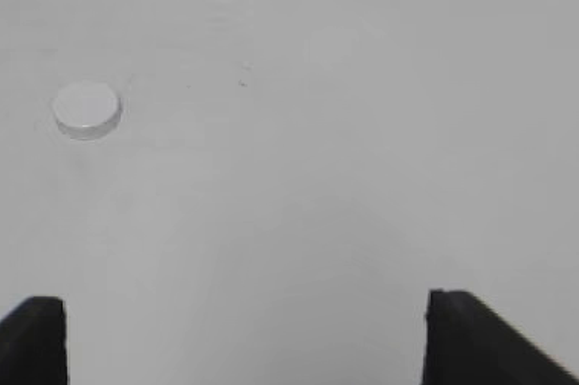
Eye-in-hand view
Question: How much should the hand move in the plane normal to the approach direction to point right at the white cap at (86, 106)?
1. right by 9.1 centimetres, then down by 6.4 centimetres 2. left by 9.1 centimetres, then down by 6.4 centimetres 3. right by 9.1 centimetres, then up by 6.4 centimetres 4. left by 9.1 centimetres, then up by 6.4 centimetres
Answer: 2

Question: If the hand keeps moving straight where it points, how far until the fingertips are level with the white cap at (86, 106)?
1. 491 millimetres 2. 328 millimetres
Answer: 2

